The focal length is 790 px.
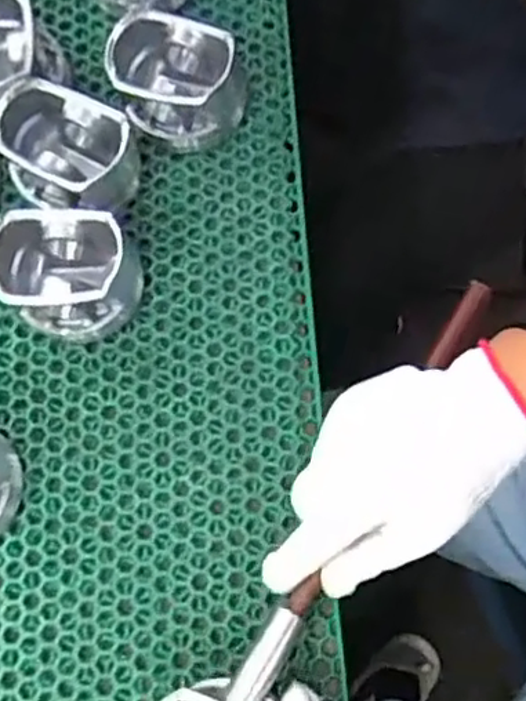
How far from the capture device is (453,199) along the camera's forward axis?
2.394 feet

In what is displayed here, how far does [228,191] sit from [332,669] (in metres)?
0.295

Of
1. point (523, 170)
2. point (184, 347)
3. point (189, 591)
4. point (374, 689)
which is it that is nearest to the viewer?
point (189, 591)

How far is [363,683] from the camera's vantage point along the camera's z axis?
92.0cm

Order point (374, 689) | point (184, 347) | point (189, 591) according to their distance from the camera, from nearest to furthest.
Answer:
point (189, 591)
point (184, 347)
point (374, 689)

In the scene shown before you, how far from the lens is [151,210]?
51.4cm

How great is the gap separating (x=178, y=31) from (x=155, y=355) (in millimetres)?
193

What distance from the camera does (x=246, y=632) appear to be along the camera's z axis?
427mm

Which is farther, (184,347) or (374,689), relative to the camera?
(374,689)

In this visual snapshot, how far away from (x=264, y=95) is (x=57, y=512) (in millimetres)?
291

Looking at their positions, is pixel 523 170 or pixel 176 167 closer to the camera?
pixel 176 167

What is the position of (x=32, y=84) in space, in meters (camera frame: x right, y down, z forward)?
(-0.132, -0.152, 0.491)

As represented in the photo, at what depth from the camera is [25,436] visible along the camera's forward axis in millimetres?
474

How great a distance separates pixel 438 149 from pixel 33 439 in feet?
1.360

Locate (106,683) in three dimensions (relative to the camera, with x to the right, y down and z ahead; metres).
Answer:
(-0.084, 0.182, 0.428)

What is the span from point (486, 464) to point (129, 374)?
0.218 meters

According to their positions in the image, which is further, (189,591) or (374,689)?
(374,689)

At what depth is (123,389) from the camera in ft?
1.570

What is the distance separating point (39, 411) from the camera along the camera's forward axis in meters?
0.478

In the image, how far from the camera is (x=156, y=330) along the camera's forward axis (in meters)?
0.488

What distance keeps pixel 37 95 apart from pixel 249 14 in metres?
0.151

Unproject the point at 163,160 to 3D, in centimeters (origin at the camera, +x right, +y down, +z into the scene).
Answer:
(-6.1, -11.9, 52.4)

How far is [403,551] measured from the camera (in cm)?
38.5
